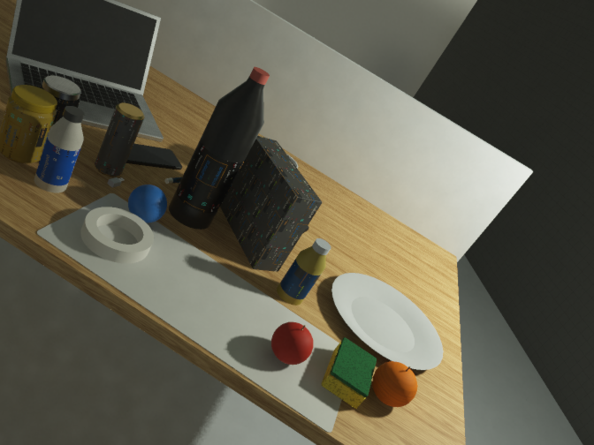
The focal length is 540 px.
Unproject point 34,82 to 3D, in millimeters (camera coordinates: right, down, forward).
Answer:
(-558, -298, 1117)

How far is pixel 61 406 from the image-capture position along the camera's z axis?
144.4cm

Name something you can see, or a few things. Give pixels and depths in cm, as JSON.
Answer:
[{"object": "plate", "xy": [387, 320], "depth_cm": 107.8}, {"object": "can", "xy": [119, 139], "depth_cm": 95.8}, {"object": "laptop", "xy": [87, 54], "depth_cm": 124.4}]

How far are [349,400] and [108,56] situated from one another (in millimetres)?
969

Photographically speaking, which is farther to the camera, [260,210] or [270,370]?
[260,210]

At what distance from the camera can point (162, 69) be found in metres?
1.574

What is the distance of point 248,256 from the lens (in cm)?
100.7

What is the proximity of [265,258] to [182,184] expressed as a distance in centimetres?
20.3

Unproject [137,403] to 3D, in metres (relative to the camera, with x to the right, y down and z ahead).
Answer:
(-0.473, 0.539, 1.574)

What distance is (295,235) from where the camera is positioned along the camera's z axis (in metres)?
0.980

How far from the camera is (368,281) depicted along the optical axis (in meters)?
1.142

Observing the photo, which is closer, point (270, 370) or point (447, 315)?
point (270, 370)

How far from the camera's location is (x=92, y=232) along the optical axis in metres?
0.807

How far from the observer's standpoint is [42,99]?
0.868 meters

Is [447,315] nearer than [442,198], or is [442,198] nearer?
[447,315]

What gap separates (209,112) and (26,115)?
27.89 inches

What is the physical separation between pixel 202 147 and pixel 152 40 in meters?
0.540

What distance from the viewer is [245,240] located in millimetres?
1024
